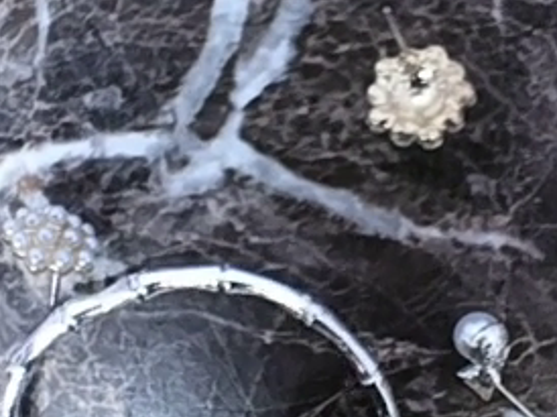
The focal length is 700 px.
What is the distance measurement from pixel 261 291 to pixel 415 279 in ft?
0.071

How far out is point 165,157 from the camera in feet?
0.320

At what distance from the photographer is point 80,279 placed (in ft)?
0.339

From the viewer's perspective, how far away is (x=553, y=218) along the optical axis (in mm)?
91

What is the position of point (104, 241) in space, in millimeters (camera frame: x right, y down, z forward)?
(-26, 5, 102)

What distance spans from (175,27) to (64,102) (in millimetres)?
20

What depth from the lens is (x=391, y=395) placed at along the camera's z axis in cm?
9.9

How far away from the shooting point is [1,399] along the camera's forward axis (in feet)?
0.362

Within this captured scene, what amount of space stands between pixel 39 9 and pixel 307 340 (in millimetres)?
62

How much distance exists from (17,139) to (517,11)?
0.075 metres

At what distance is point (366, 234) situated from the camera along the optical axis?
9.5cm

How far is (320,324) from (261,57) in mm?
38

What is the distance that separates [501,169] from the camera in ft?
0.298

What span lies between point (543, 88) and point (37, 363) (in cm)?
8.8

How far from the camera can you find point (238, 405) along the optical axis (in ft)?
0.339

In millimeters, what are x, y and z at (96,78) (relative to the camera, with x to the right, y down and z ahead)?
(-26, -18, 97)

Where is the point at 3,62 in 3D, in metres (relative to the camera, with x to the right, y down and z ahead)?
(-0.042, -0.021, 0.099)

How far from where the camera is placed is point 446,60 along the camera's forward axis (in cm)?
8.5
